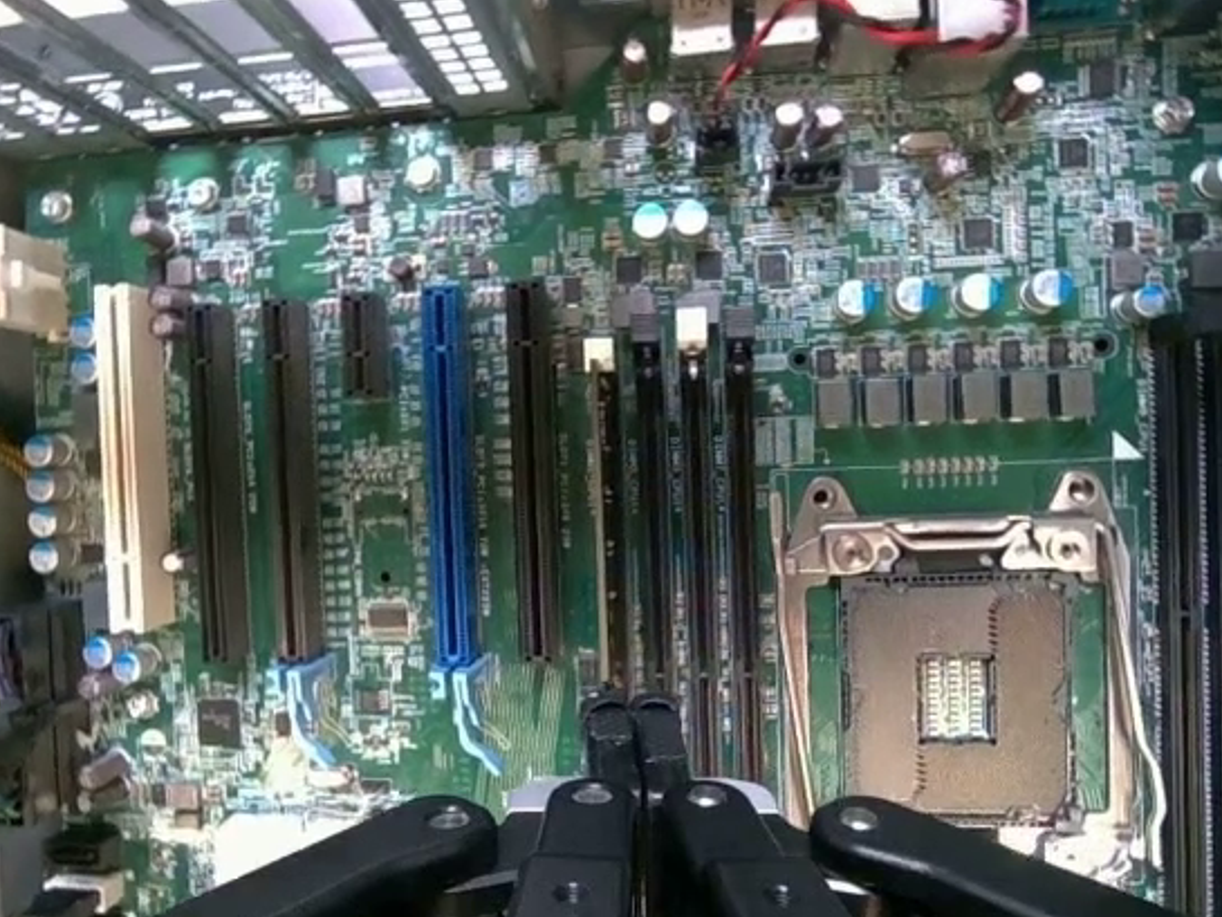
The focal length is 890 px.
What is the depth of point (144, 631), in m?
0.216
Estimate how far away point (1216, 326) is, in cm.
17.6
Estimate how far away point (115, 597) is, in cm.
21.6
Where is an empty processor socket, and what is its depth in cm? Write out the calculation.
Pixel: (954, 691)
Opposite edges: (848, 699), (1068, 699)
Size in the image = 1068 - 848 = 220 px
True size ≈ 4.8 cm
Distance from the camera = focal length * true size / size in the image = 890 * 4.8 / 220 = 19.4 cm
